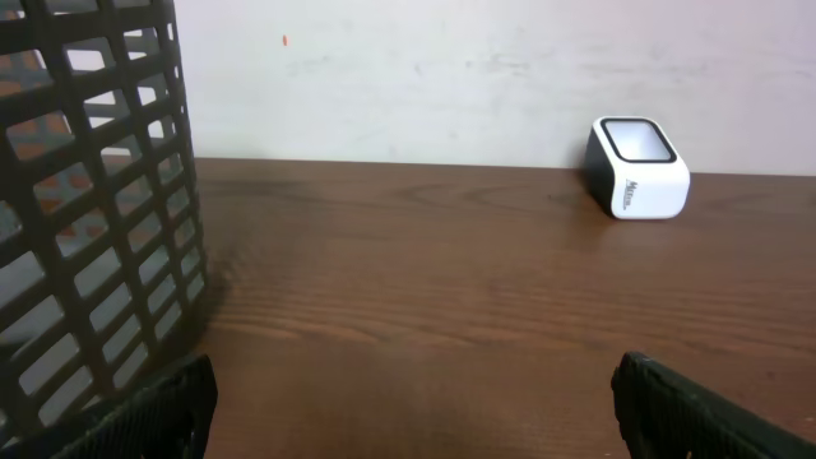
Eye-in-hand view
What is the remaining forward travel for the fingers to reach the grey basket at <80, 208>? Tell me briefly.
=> 10.1 centimeters from the fingertips.
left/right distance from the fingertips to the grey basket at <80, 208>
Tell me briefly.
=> Close to 14.9 centimeters to the left.
